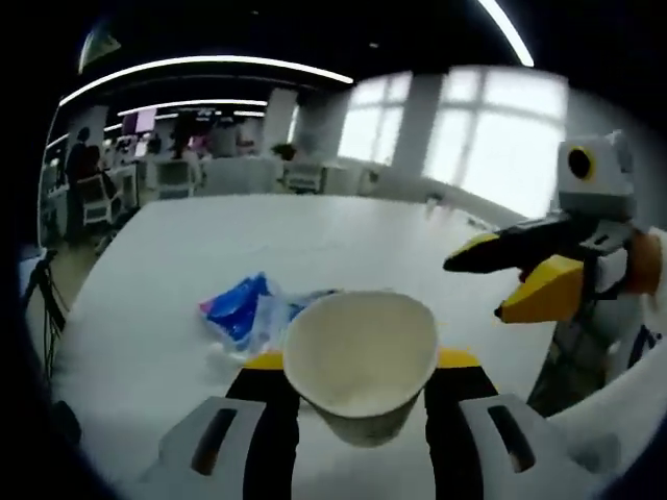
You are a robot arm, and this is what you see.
Q: Check if the spot at (513,378) is closer to camera than the spot at (461,128).
A: Yes.
Q: distance from camera to the spot at (440,146)?
A: Roughly 2457 millimeters.
Q: Range to the spot at (474,328)?
A: Roughly 382 millimeters.
Q: I need to know which of the spot at (353,245) and the spot at (394,70) is farther from the camera.
A: The spot at (394,70).
Q: So how far away from us is the spot at (194,302) in this picture?
A: Roughly 298 millimeters.
